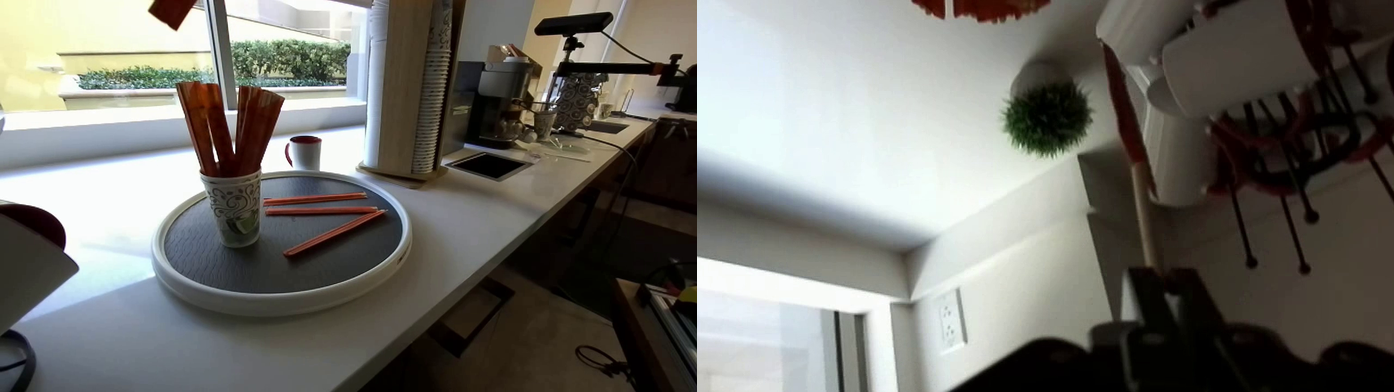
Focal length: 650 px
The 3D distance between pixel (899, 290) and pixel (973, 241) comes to nineteen centimetres.
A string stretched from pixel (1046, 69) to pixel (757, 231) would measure fifty-five centimetres.
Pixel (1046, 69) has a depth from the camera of eighty-nine centimetres.
